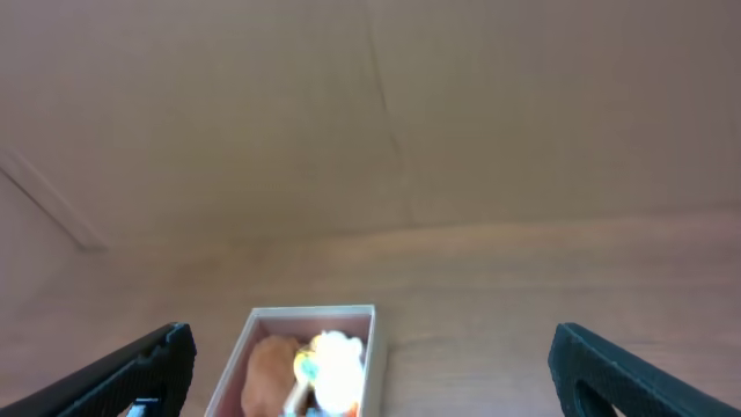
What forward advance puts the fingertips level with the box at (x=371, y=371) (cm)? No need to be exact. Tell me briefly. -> 26 cm along the approach axis.
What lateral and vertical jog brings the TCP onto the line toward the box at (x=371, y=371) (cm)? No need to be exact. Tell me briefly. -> Go 0 cm to the right and 30 cm down.
